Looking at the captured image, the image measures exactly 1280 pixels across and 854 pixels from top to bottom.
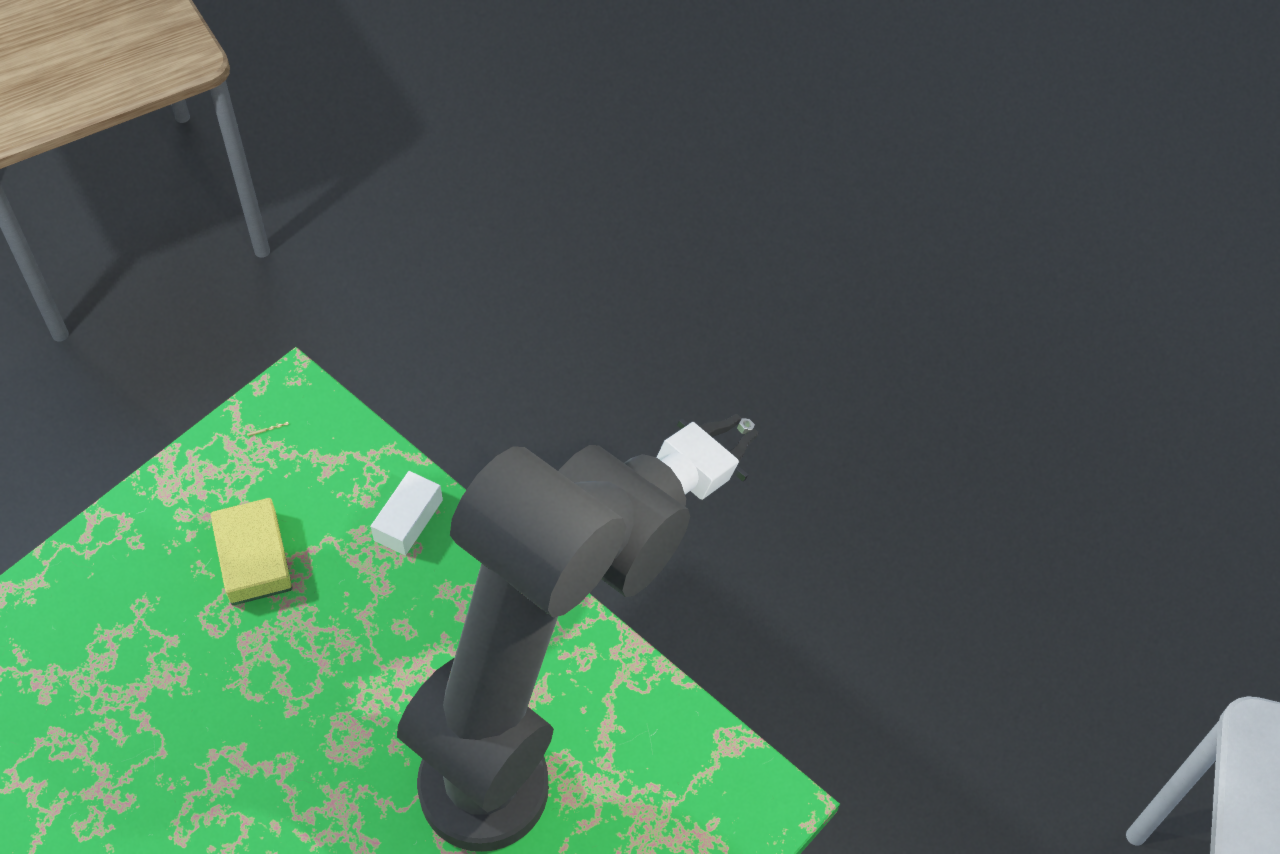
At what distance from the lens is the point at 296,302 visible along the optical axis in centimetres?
287.4

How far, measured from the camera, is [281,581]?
6.070 ft

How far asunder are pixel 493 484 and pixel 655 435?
4.416ft

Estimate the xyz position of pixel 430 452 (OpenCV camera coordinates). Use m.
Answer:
(-0.352, 0.043, 2.710)

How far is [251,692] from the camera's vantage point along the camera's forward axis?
1805 mm

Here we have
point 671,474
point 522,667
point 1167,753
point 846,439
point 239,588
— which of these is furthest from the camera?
point 846,439

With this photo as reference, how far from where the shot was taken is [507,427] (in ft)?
8.994

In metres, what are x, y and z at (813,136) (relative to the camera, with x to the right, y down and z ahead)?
(0.336, -0.562, 3.124)

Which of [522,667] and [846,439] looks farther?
[846,439]

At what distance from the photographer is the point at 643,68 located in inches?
126.45

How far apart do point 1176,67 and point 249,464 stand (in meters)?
2.161

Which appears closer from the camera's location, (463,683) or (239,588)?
(463,683)

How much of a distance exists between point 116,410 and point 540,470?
154.3cm

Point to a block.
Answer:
(406, 513)

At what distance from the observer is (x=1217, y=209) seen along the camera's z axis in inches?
120.05

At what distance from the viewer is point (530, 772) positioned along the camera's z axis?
1.642 metres

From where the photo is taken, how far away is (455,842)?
1701 millimetres

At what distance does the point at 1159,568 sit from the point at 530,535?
1.562 m
